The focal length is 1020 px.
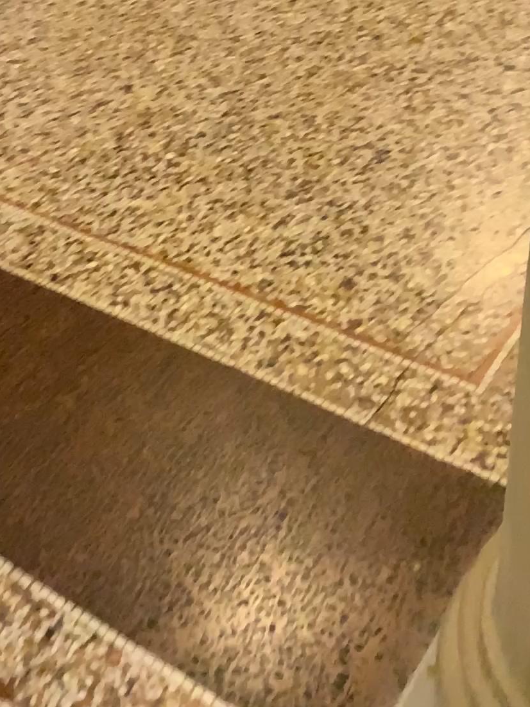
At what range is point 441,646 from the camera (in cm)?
133

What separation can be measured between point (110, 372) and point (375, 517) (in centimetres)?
60

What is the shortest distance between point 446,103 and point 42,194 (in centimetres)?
103

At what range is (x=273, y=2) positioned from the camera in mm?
3023

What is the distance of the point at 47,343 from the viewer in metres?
2.03

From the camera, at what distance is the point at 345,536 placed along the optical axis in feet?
5.38

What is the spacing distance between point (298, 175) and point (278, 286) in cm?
40

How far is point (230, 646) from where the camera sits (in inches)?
60.1

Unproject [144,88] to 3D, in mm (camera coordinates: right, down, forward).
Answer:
(-331, -722, 2726)

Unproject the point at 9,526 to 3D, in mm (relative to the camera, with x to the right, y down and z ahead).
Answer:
(-426, 287, 1719)

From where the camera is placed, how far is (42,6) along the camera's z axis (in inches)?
124

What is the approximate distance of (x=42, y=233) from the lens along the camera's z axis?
229cm

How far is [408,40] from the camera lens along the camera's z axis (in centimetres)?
278

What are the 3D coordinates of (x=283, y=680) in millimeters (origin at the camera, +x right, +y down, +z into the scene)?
(25, 455, 1478)

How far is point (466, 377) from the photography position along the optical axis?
1866mm
